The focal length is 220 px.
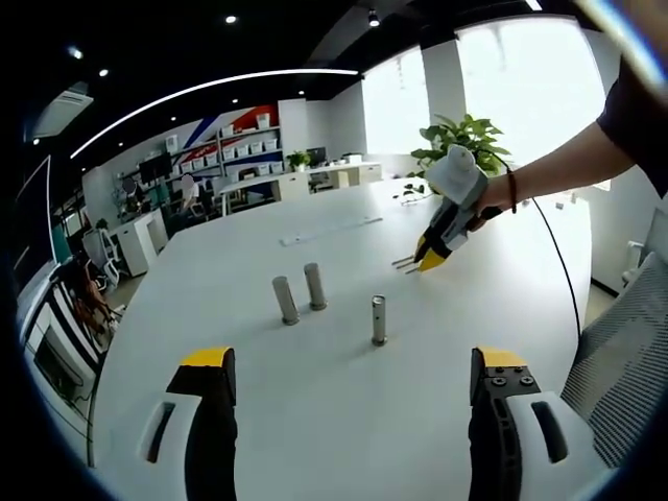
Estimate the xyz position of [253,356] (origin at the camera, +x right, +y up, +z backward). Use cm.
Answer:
(-11.2, -12.2, -22.6)

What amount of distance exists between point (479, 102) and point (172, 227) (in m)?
4.933

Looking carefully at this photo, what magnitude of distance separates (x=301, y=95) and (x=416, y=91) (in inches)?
134.56

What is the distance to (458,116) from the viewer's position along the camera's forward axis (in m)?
2.075

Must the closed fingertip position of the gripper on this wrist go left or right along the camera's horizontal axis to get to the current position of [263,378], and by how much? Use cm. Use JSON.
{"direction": "left", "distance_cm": 9.4}

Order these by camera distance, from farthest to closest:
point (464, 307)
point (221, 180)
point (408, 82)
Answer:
1. point (221, 180)
2. point (408, 82)
3. point (464, 307)

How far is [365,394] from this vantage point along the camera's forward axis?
0.179 meters

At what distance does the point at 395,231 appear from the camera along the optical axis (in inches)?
21.45

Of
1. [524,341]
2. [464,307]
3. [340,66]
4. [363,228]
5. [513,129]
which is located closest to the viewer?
[524,341]

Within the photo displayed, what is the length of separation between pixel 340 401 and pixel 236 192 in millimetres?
4532

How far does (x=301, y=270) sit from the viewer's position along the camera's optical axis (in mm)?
406

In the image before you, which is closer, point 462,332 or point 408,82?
point 462,332

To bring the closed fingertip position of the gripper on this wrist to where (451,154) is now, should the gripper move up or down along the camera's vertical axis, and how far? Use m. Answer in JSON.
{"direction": "up", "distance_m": 0.185}

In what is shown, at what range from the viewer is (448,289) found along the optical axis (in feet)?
1.016

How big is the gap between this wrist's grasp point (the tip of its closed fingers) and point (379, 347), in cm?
12.9

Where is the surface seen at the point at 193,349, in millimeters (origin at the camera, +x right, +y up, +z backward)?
(-212, -131, -229)

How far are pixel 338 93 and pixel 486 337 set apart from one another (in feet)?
19.523

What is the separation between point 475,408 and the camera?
0.064m

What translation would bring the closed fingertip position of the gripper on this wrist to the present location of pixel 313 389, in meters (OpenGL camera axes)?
(-0.037, -0.076, -0.071)

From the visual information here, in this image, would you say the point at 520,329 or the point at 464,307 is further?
the point at 464,307

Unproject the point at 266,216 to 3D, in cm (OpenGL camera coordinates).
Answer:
(-31.7, 14.7, -82.2)

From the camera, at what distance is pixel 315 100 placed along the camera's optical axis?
4777 mm

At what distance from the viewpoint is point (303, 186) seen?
2.887 m

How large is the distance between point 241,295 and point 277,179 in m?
2.737

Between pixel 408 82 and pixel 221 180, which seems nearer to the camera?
pixel 408 82

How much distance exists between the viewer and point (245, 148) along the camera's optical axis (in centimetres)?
428.2

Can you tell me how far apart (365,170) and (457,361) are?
11.177 ft
